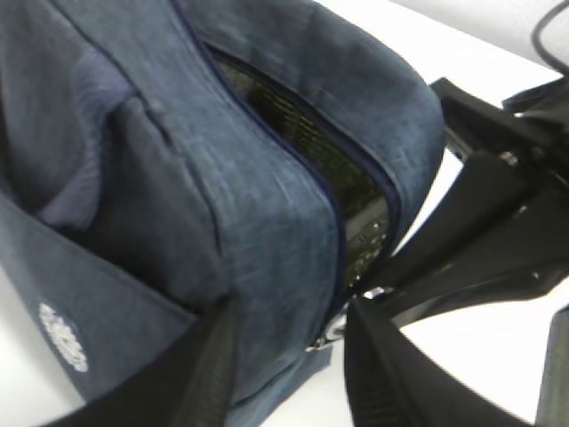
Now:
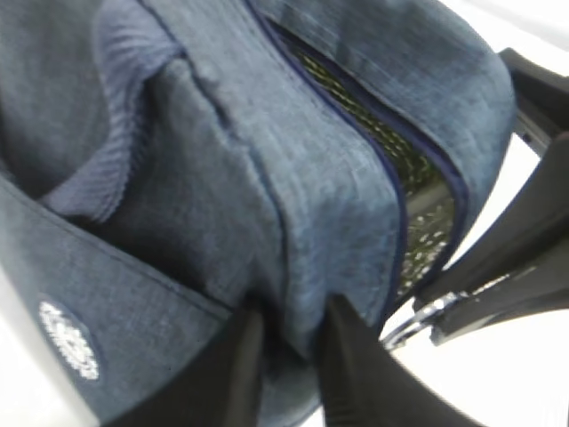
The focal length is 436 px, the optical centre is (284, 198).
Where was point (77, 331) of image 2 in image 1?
[68, 328]
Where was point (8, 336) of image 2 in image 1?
[15, 342]
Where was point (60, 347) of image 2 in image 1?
[57, 345]
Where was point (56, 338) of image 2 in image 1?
[53, 337]
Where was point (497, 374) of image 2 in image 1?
[469, 372]
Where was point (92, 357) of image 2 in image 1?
[81, 351]
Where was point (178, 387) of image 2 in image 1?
on the gripper
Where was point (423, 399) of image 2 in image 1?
on the gripper
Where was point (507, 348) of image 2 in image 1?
[479, 348]
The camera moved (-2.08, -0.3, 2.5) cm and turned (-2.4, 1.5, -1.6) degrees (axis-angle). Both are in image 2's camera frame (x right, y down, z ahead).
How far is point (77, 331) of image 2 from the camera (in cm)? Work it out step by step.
Match in image 1: (68, 328)
Lens distortion: small
Without the rotation = (68, 328) rotated by (2.4, -1.5, 1.6) degrees = (53, 304)
Shift in y = 304 - 331 = -27 px
Pixels from centre = 304 - 198 = 106 px
Depth = (focal length × move down - pixels from centre × move ahead) / shift = (436 × (-0.3) - 106 × 2.5) / (-27) = (-130.8 - 265) / (-27) = -395.8 / (-27) = 14.7 cm
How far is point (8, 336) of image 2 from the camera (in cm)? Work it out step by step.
Match in image 1: (15, 342)
Lens distortion: small
Without the rotation = (15, 342) rotated by (2.4, -1.5, 1.6) degrees = (-1, 317)
Shift in y = 317 - 336 = -19 px
Pixels from centre = 317 - 198 = 119 px
Depth = (focal length × move down - pixels from centre × move ahead) / shift = (436 × (-0.3) - 119 × 2.5) / (-19) = (-130.8 - 297.5) / (-19) = -428.3 / (-19) = 22.5 cm
